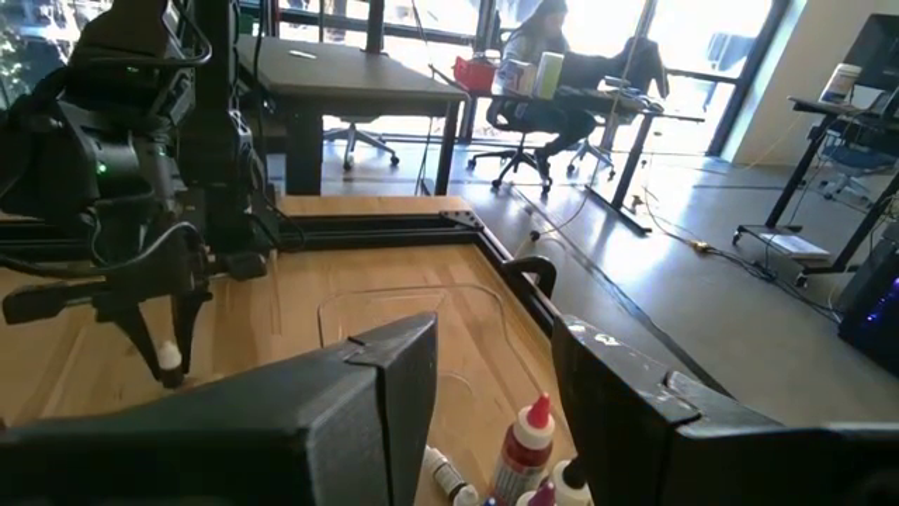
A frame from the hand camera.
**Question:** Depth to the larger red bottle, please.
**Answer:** I'd say 29 centimeters.

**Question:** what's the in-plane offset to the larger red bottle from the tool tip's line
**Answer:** About 3 centimeters right and 16 centimeters down.

